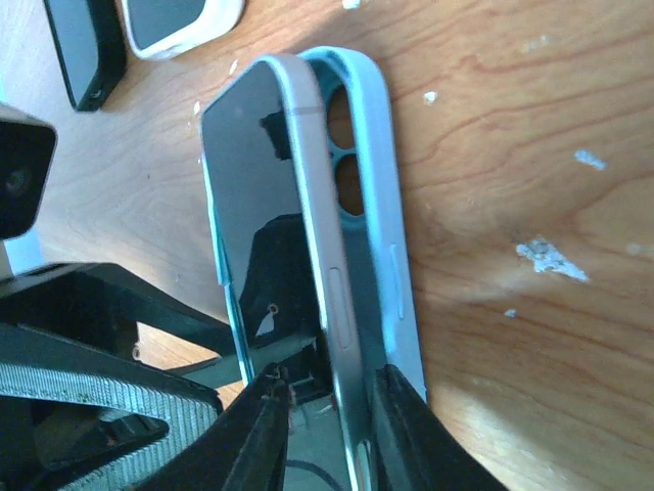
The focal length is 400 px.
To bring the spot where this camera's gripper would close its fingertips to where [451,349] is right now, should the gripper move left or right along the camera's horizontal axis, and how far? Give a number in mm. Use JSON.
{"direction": "right", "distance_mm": 29}

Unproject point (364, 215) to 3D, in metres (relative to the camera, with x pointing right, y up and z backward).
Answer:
(0.010, 0.007, -0.103)

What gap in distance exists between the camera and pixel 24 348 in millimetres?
107

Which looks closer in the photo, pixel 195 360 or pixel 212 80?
pixel 212 80

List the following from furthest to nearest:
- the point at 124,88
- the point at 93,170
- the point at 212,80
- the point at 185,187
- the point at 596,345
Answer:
the point at 93,170, the point at 124,88, the point at 185,187, the point at 212,80, the point at 596,345

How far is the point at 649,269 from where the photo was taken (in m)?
0.07

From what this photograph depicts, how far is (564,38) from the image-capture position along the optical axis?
2.68 inches

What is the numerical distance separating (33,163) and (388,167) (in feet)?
0.40

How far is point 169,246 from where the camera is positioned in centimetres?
20.8

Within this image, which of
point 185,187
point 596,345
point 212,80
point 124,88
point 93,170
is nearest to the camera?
point 596,345

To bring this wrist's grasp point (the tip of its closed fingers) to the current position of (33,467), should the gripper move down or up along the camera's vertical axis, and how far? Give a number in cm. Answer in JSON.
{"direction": "down", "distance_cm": 3.5}

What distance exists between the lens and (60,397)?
0.11m

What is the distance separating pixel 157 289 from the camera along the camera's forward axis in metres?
0.16

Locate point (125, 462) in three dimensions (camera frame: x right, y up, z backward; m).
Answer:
(-0.057, -0.062, -0.112)

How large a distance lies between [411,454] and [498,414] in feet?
0.14

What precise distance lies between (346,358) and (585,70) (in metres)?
0.07

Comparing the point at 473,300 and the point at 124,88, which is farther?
the point at 124,88

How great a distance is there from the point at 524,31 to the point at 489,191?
0.03 metres

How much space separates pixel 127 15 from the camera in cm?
16.3

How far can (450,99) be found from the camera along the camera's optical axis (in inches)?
3.33

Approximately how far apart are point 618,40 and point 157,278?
8.88 inches

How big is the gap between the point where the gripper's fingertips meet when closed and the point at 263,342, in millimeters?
33

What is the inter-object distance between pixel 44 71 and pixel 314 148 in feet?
1.14

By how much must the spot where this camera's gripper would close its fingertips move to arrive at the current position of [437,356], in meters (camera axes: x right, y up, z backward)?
(0.026, 0.004, -0.005)

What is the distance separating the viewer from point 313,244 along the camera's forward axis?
8.7cm

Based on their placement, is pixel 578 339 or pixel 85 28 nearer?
pixel 578 339

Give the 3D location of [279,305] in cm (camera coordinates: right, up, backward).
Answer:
(-1.3, -1.7, -10.8)
